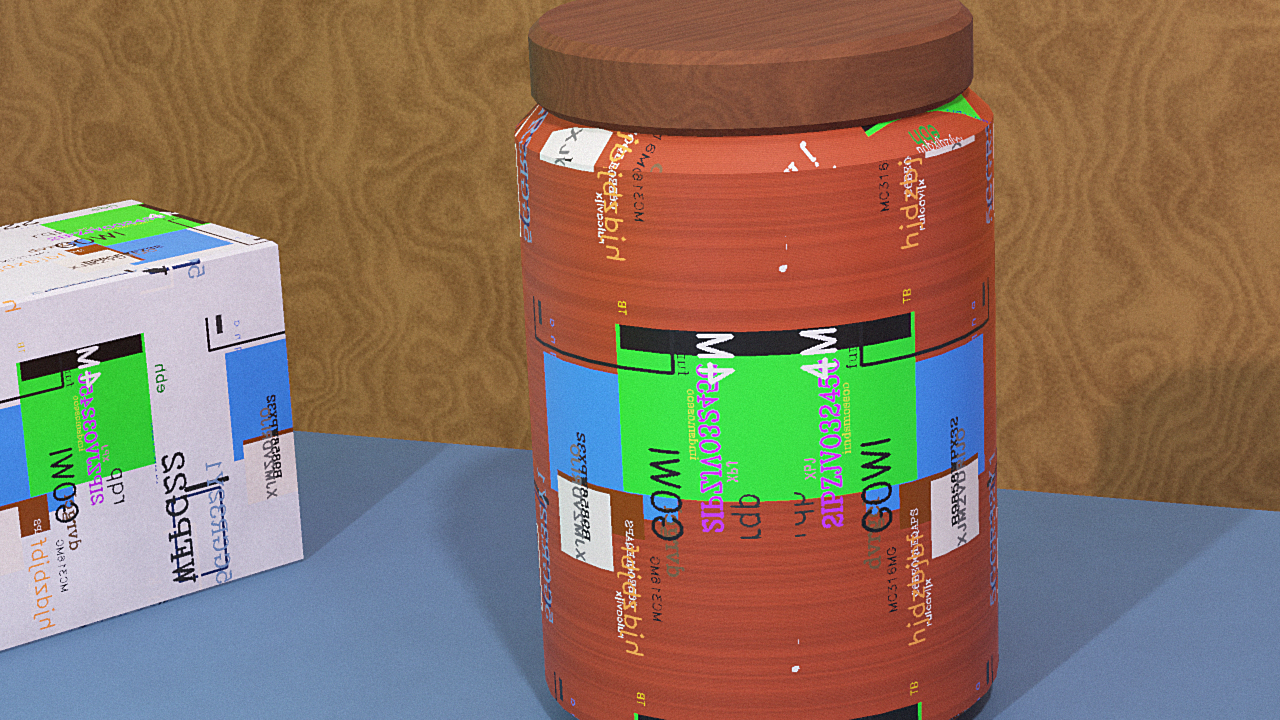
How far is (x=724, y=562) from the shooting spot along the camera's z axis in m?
0.511

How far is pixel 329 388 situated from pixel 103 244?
1.155 ft

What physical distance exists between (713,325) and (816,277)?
0.020 m

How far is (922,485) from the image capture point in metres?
0.516

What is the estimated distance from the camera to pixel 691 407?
1.654ft

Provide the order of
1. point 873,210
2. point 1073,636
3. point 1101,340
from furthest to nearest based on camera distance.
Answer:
point 1101,340 > point 1073,636 > point 873,210

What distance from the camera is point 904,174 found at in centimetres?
49.8

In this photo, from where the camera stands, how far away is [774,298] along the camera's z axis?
1.628ft

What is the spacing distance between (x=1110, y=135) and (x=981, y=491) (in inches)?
13.58

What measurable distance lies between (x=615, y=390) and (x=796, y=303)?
0.037m

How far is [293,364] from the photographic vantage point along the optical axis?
3.220 feet

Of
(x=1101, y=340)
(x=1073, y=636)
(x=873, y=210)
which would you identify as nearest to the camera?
(x=873, y=210)

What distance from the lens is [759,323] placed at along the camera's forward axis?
1.632ft

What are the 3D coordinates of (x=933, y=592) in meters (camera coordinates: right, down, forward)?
(0.053, 0.042, 0.523)

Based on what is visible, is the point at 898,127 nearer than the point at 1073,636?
Yes

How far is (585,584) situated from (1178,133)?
1.233 ft

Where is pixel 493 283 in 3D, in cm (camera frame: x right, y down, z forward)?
(-4.8, -2.5, 94.5)

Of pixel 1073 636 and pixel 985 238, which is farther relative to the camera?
pixel 1073 636

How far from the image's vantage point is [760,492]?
50.6 centimetres

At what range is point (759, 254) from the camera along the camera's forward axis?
494 millimetres

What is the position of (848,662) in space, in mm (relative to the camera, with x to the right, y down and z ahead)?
(37, 54, 517)

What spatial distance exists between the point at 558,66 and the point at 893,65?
0.059 metres

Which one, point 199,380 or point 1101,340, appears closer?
point 199,380
